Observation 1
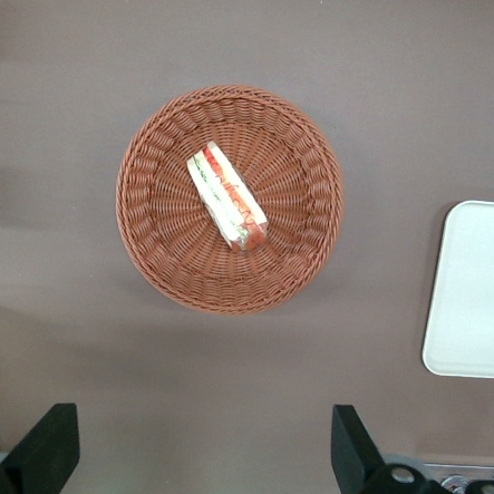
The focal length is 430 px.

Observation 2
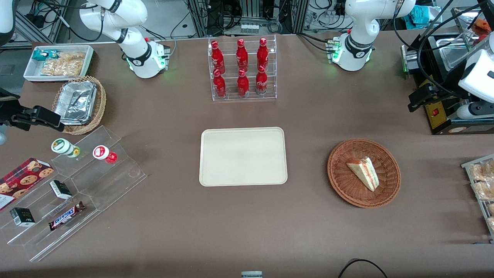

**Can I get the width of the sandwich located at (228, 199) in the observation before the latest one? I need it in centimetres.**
5.5 centimeters

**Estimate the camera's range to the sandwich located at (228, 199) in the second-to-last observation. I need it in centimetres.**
51.6 centimeters

